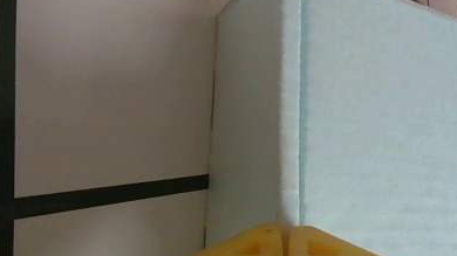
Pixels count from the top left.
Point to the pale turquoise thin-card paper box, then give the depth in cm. (429, 151), 13.0 cm
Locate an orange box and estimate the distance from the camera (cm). I can't find the orange box in this picture.
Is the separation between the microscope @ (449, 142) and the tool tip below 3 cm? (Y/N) I can't find the microscope in this picture.
